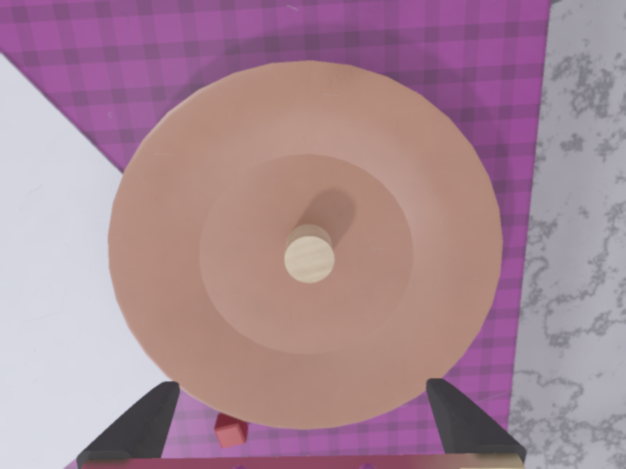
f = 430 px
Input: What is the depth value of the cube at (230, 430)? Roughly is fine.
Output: 317 mm
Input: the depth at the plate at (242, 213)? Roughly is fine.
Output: 279 mm
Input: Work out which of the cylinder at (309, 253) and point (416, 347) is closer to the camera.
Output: the cylinder at (309, 253)
